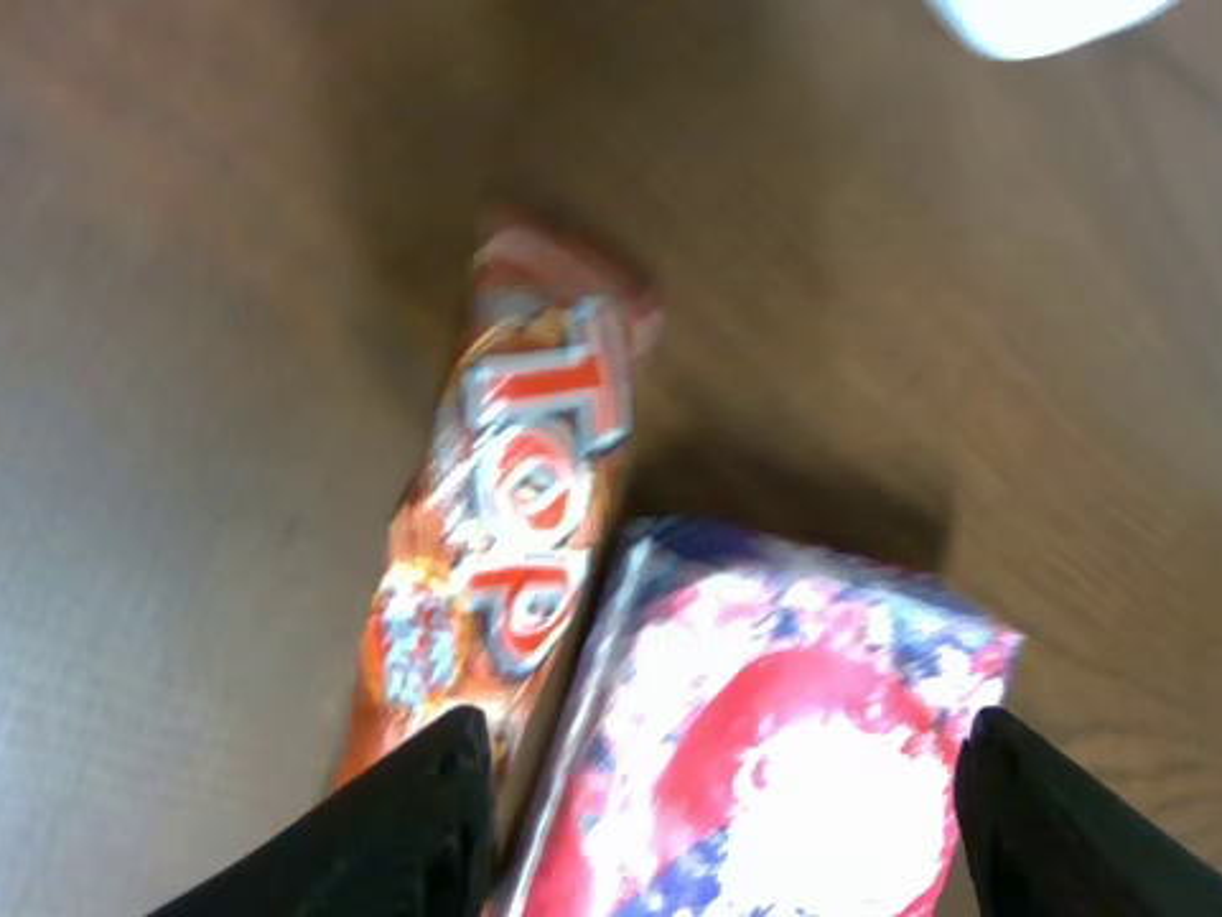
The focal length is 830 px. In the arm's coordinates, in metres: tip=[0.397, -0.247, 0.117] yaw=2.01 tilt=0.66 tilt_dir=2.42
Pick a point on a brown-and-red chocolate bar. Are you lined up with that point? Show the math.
Brown-and-red chocolate bar: pixel (510, 495)
Going straight down, the gripper lands at: (425, 520)
Offset right in the picture ≈ 0.017 m
Offset up in the picture ≈ 0.005 m
Picture right, in the arm's axes = (cos(yaw), sin(yaw)) = (cos(2.01), sin(2.01)) = (-0.425, 0.905)
Picture up, in the arm's axes = (-sin(yaw), cos(yaw)) = (-0.905, -0.425)
Move = offset right · picture right + offset up · picture up = 0.017 · (-0.425, 0.905) + 0.005 · (-0.905, -0.425) = (-0.012, 0.013) m
New position = tip + move = (0.397, -0.247) + (-0.012, 0.013) = (0.385, -0.234) m
Distance to move = √((-0.012)² + 0.013²) = 0.018 m
Lined up (within 0.02 m)? 0.018 < 0.02, so yes
